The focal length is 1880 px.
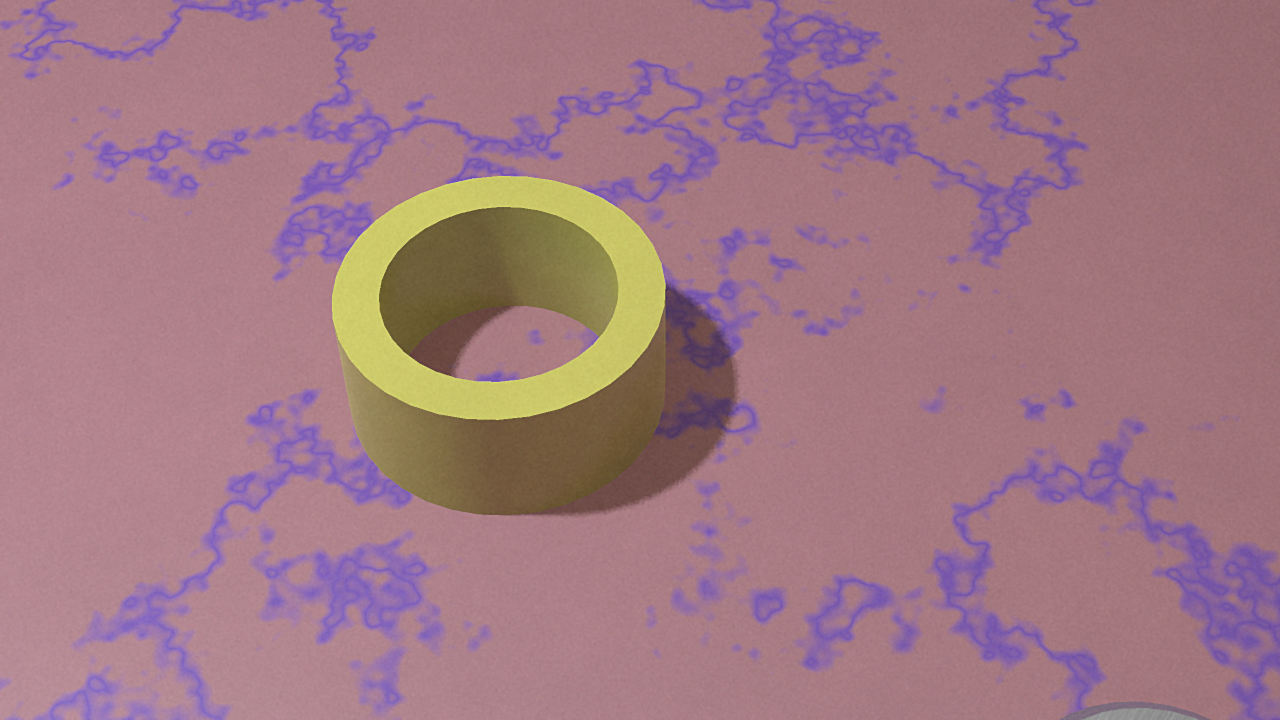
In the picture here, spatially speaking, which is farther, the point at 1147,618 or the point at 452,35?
the point at 452,35

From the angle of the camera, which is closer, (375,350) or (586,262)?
(375,350)

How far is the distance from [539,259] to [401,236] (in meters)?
0.051

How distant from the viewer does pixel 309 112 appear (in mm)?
724

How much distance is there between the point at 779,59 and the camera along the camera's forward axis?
2.435 feet

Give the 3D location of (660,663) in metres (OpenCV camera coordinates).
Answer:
(0.006, 0.091, 0.560)

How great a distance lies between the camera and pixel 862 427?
0.619 m

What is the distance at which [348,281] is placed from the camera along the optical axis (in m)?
0.599

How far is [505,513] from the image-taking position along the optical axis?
23.47 inches

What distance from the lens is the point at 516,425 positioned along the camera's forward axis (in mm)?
564

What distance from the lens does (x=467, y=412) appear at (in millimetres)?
563

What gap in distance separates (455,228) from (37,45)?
237mm

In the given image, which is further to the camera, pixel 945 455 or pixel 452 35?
pixel 452 35

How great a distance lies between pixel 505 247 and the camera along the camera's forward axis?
0.635 meters

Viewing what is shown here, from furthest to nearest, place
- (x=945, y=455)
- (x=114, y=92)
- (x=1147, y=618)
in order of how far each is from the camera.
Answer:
1. (x=114, y=92)
2. (x=945, y=455)
3. (x=1147, y=618)

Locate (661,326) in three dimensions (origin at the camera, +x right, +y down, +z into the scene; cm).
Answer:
(0.7, -1.1, 59.1)

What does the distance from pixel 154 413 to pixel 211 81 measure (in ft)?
0.554

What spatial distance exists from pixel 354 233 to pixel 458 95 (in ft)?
0.270

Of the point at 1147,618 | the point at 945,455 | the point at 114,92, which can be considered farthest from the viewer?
the point at 114,92

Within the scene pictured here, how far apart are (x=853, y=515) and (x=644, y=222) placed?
148 mm

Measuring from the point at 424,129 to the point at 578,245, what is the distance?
0.125 meters

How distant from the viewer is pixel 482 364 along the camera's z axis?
63.9cm

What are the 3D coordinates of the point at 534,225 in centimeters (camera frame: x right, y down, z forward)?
(-3.5, -4.5, 62.5)
